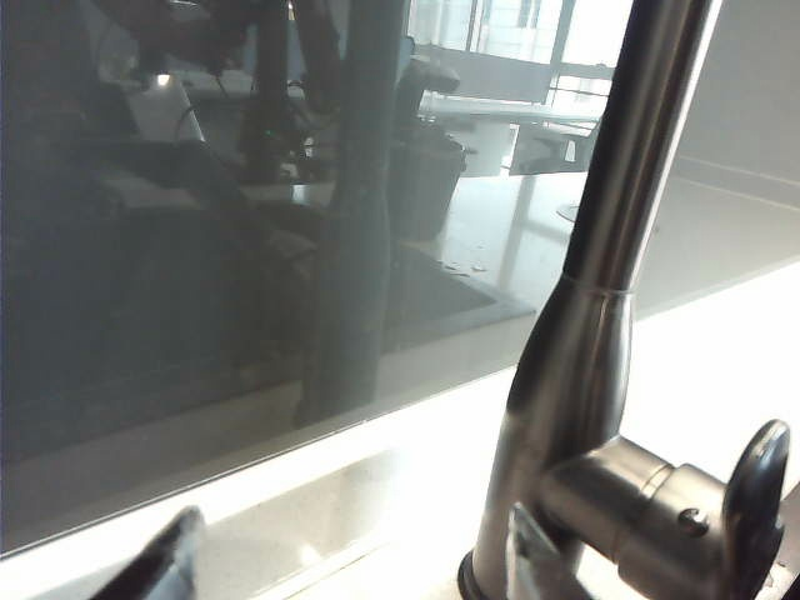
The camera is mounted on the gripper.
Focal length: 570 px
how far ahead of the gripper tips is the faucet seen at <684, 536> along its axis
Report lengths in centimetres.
about 4.4 centimetres
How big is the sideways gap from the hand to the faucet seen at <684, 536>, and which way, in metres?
right: 0.086 metres
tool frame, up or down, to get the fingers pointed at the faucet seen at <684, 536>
down
